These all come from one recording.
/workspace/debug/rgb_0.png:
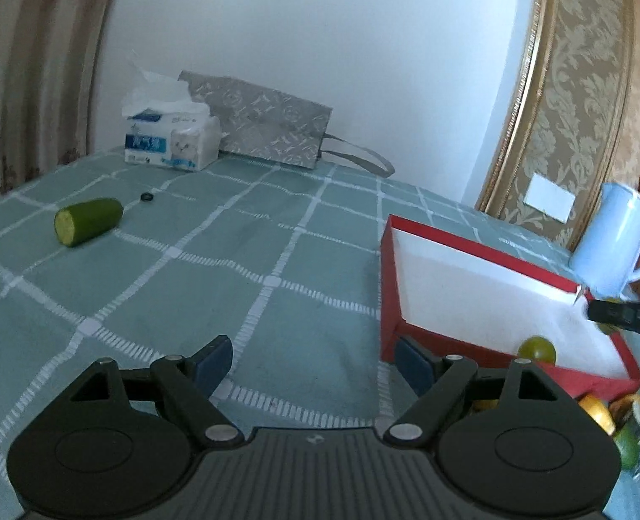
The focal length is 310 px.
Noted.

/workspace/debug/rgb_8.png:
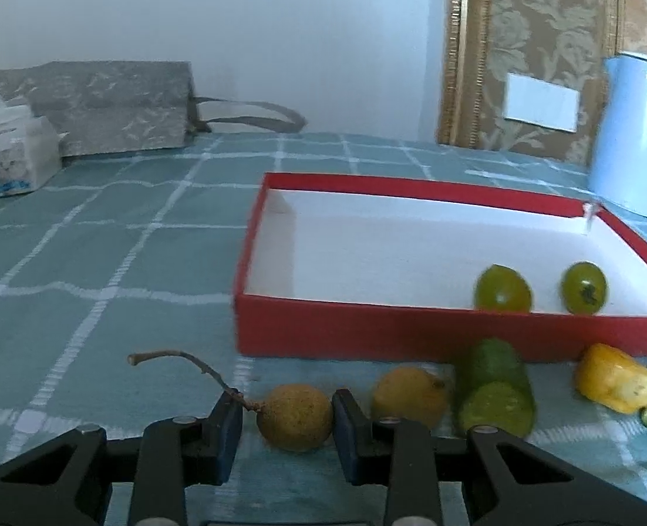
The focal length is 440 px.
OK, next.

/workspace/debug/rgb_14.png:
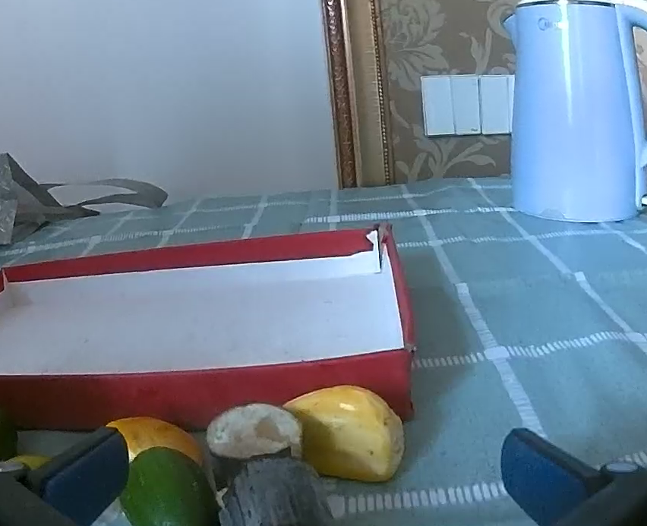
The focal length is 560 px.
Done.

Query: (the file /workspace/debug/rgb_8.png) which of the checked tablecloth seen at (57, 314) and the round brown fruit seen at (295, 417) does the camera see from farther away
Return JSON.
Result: {"result": "checked tablecloth"}
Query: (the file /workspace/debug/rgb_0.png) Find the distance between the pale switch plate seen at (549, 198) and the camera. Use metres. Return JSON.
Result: {"result_m": 0.681}
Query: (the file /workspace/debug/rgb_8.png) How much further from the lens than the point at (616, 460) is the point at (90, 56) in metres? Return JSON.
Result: {"result_m": 0.559}
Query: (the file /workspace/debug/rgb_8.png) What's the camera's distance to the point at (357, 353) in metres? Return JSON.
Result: {"result_m": 0.201}
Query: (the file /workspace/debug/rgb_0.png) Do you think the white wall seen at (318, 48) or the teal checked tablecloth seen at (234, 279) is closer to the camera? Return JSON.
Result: {"result": "teal checked tablecloth"}
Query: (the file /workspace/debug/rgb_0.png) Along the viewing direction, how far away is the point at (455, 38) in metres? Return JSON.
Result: {"result_m": 0.613}
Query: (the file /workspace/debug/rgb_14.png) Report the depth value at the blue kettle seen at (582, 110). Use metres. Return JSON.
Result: {"result_m": 0.506}
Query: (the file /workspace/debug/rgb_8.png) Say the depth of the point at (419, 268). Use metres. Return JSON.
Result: {"result_m": 0.289}
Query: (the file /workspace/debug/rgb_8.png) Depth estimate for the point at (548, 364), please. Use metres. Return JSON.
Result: {"result_m": 0.210}
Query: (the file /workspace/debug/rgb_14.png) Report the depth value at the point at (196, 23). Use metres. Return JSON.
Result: {"result_m": 0.842}
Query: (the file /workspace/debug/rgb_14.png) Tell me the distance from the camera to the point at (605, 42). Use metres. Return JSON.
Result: {"result_m": 0.482}
